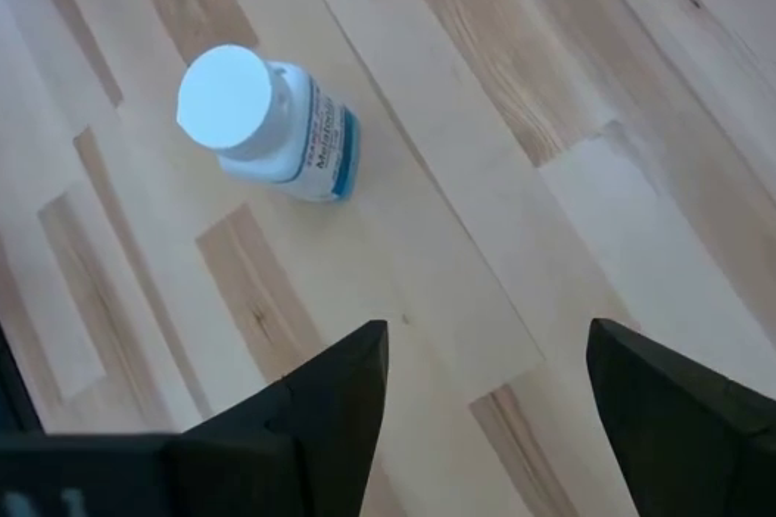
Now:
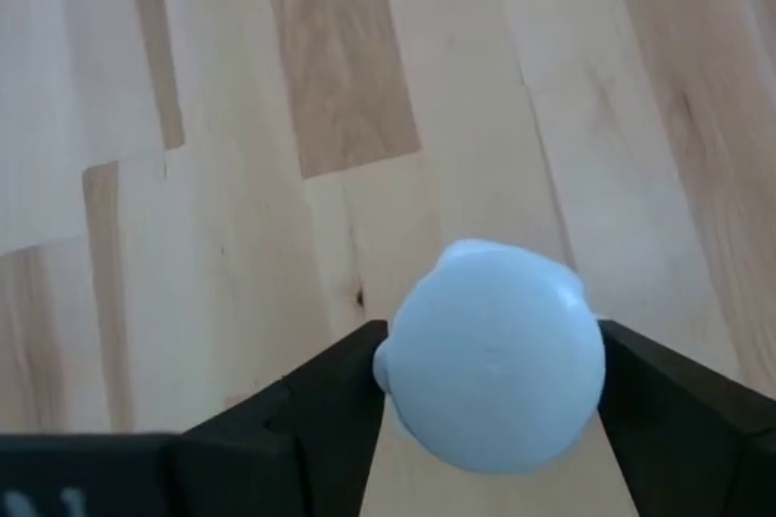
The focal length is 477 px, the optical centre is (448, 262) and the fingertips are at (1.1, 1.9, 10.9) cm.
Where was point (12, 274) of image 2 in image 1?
[56, 217]
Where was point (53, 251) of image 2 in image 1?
[73, 192]
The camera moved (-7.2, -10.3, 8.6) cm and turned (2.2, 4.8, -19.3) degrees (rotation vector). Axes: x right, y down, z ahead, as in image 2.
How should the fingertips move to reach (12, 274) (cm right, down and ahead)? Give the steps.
In image 1: (56, 217)
Lens distortion: small
With the camera's turn undone = (56, 217) rotated by (-2.2, -4.8, 19.3) degrees = (26, 90)
Disparity in y = 90 - 274 = -184 px
Pixels from centre = 90 - 262 = -172 px
Depth = (focal length · move down - pixels from centre · move ahead) / disparity = (477 · (-10.3) - (-172) · 8.6) / (-184) = (-4913.1 - (-1479.2)) / (-184) = -3433.9 / (-184) = 18.7 cm
Right of the camera ≈ -17.4 cm
Down from the camera ≈ 0.5 cm
From the fingertips = (right, down, depth) - fingertips = (-17.4, 0.5, 18.7) - (1.1, 1.9, 10.9) = (-18.5, -1.4, 7.8) cm
Between the fingers? no
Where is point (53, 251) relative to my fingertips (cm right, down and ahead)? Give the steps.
In image 1: (73, 192)
Lens distortion: small
With the camera's turn undone = (73, 192) rotated by (-2.2, -4.8, 19.3) degrees = (54, 72)
Disparity in y = 72 - 251 = -179 px
Pixels from centre = 72 - 262 = -190 px
Depth = (focal length · move down - pixels from centre · move ahead) / disparity = (477 · (-10.3) - (-190) · 8.6) / (-179) = (-4913.1 - (-1634)) / (-179) = -3279.1 / (-179) = 18.3 cm
Right of the camera ≈ -15.4 cm
Down from the camera ≈ -0.4 cm
From the fingertips = (right, down, depth) - fingertips = (-15.4, -0.4, 18.3) - (1.1, 1.9, 10.9) = (-16.5, -2.3, 7.4) cm
Between the fingers? no
